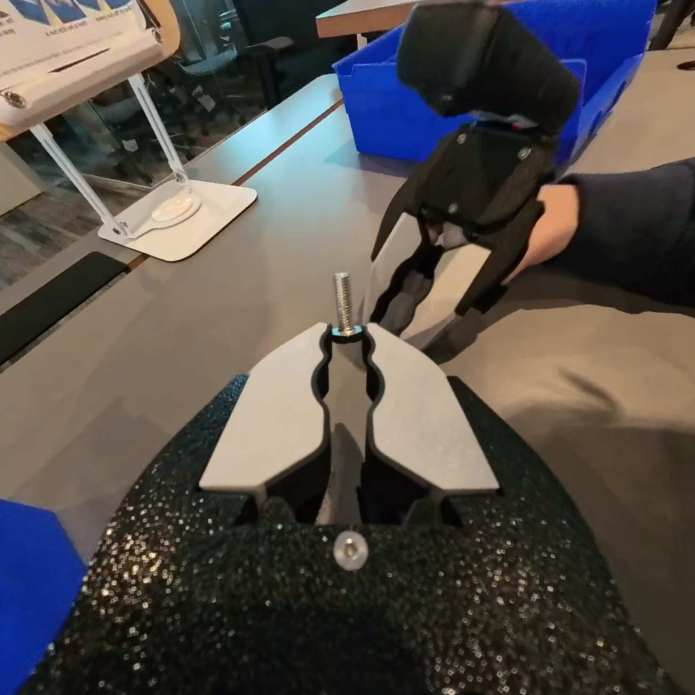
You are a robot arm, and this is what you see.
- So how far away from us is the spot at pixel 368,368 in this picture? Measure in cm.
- roughly 10.2 cm
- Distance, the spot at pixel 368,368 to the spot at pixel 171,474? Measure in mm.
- roughly 63 mm
